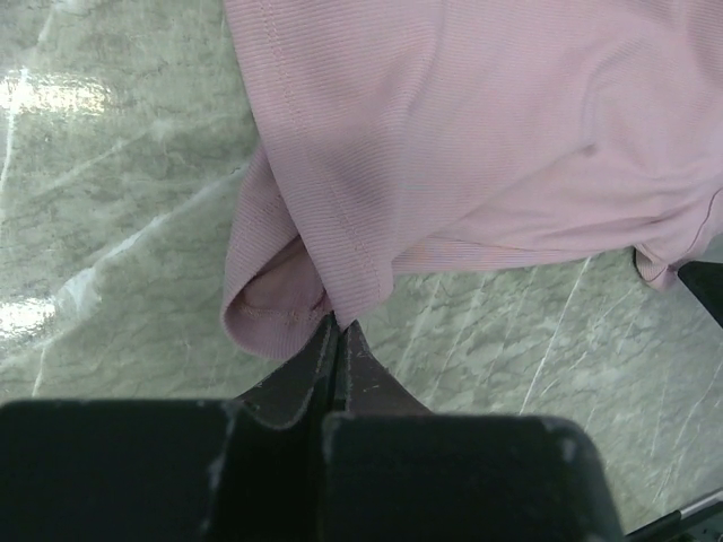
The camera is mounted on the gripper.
How far from the camera would you say the spot at pixel column 140, row 326 is?
17.2 cm
Depth to the spot at pixel column 240, row 321, please.
18.1 cm
How far does the spot at pixel column 142, row 97 lie from the point of view of this shot?
15.4 cm
How far off is the spot at pixel column 89, row 75 from whoever took this picture?
14.6 cm
